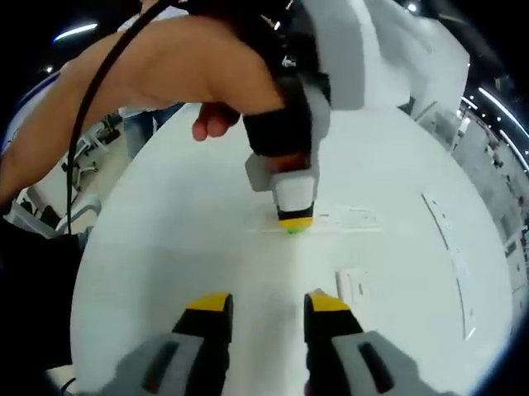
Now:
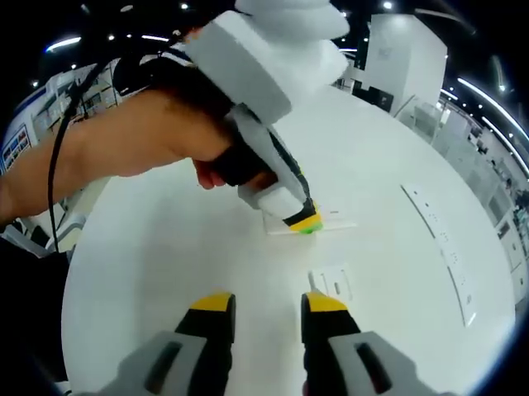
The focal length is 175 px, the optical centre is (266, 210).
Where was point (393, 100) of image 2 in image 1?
[415, 103]
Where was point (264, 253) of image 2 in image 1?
[296, 251]
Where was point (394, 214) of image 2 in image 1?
[414, 222]
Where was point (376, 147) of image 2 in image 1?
[399, 151]
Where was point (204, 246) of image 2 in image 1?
[236, 239]
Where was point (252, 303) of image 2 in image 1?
[282, 299]
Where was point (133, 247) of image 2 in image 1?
[157, 236]
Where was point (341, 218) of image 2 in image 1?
[367, 221]
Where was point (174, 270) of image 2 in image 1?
[204, 262]
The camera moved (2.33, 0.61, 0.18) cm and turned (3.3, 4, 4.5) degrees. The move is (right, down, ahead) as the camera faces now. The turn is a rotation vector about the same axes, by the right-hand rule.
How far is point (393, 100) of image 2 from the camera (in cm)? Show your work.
Same point in image 1: (415, 103)
Lens distortion: too large to triangulate
Depth by eye ≈ 163.4 cm
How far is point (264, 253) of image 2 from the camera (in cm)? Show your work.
Same point in image 1: (296, 251)
Lens distortion: small
Without the rotation = (296, 251) rotated by (-3.3, -4, -4.5) degrees = (287, 259)
Parallax in x = 287 − 264 = 23 px
Pixels from centre = 287 − 266 = 21 px
Depth = (focal length × move right − pixels from centre × move ahead) ÷ parallax = (175 × 2.33 − 21 × 0.18) ÷ 23 = (407.75 − 3.78) ÷ 23 = 403.97 ÷ 23 = 17.6 cm
